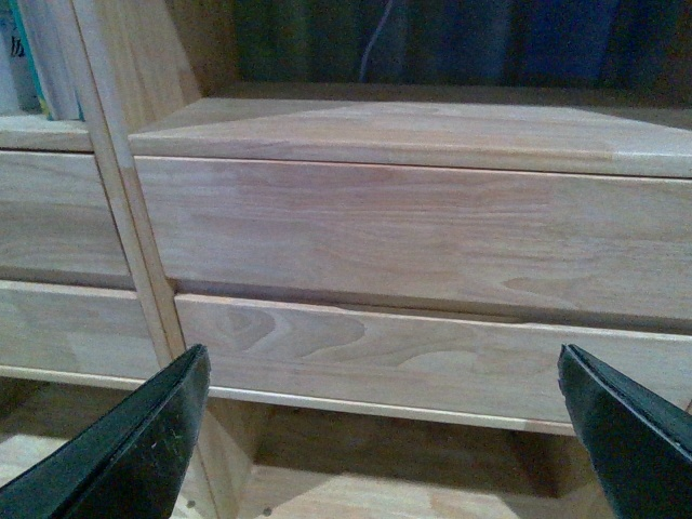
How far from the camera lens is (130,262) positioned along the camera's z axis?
1.453 ft

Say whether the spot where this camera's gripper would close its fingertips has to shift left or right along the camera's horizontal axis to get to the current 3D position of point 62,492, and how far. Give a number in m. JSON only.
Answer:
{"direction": "left", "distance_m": 0.047}

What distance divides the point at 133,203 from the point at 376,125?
241mm

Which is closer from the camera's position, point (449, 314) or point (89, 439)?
point (89, 439)

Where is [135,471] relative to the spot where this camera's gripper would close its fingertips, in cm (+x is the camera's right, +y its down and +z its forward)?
(-4.3, 1.2, -2.9)

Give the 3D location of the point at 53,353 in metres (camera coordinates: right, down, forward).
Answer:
(-0.373, 0.114, 0.543)

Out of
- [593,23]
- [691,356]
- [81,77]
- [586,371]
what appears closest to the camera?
[586,371]

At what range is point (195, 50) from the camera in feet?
1.597

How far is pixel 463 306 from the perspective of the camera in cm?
42.5

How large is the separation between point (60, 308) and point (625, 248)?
23.32 inches

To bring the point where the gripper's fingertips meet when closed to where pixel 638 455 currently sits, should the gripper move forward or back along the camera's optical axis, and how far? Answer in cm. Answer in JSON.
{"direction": "back", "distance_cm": 2.3}

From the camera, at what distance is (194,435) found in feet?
0.303

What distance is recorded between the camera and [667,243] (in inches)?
14.05

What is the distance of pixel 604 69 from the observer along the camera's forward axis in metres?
0.620

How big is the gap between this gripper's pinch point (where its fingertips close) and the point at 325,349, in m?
0.383

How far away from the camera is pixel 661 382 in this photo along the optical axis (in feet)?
1.428

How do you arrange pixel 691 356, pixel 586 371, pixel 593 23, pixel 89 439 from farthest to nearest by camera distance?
1. pixel 593 23
2. pixel 691 356
3. pixel 586 371
4. pixel 89 439

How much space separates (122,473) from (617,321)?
45.7 centimetres

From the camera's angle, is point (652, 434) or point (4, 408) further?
point (4, 408)

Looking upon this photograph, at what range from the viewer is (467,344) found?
44.5 cm

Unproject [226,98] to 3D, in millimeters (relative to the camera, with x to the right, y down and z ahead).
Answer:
(-142, -196, 508)

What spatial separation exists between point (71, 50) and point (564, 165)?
0.403 metres

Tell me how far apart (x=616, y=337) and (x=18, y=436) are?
1069 mm

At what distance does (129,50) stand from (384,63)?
40.7cm

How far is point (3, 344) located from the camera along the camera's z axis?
0.547 meters

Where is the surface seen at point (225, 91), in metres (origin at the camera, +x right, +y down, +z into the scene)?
(-0.154, -0.221, 0.549)

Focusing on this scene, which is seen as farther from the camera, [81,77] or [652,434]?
[81,77]
